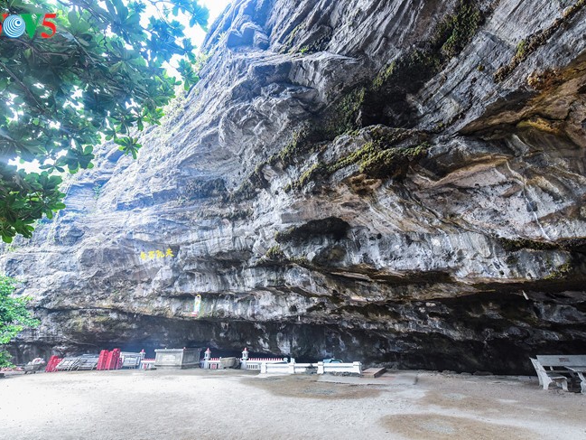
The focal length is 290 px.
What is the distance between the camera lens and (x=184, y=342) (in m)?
21.5

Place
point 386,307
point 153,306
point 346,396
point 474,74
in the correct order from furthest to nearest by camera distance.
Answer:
1. point 153,306
2. point 386,307
3. point 346,396
4. point 474,74

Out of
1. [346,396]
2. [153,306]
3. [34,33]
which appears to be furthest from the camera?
[153,306]

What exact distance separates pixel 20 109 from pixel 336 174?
685cm

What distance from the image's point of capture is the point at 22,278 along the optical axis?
19.2m

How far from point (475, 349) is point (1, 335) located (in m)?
21.7

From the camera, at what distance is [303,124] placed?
32.0ft

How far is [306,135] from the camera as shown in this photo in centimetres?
965

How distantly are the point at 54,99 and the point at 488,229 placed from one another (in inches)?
384

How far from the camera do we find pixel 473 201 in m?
7.60

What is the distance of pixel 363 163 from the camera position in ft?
25.6

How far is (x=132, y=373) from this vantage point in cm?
1572

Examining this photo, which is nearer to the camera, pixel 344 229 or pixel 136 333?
pixel 344 229

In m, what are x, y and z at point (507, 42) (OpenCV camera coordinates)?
(4.25, -3.51, 5.76)

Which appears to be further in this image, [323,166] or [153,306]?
[153,306]

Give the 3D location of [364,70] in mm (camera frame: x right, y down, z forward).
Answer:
(2041, -4269, 8341)

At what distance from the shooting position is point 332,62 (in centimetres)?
838

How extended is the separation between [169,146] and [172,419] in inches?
554

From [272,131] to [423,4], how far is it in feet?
18.7

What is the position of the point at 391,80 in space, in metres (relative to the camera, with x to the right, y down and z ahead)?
(2.63, -3.71, 7.81)

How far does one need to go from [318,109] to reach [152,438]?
920 centimetres

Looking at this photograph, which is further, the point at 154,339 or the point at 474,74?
the point at 154,339

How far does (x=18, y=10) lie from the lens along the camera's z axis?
3.25 metres
